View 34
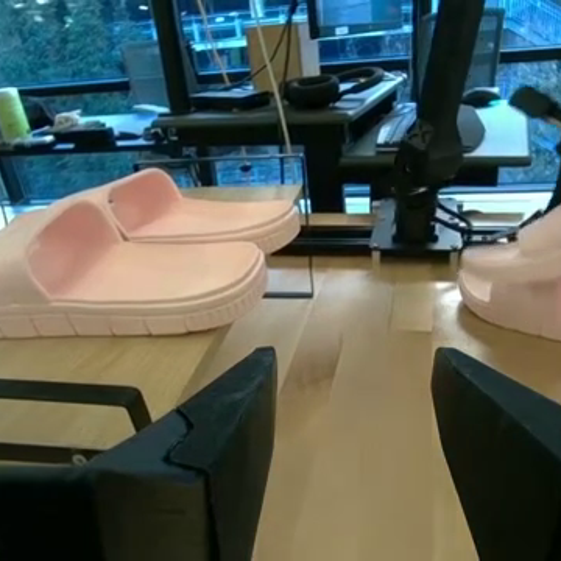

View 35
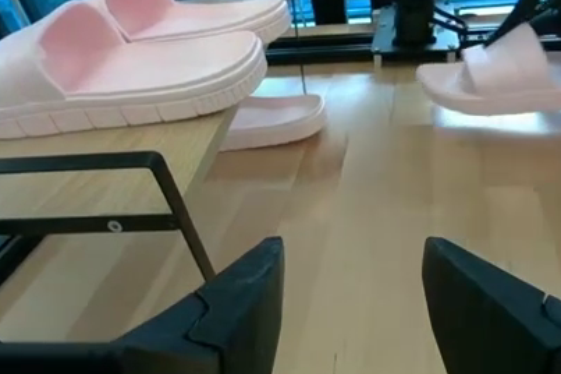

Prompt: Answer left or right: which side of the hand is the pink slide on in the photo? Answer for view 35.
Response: right

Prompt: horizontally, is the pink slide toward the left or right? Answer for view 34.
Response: left

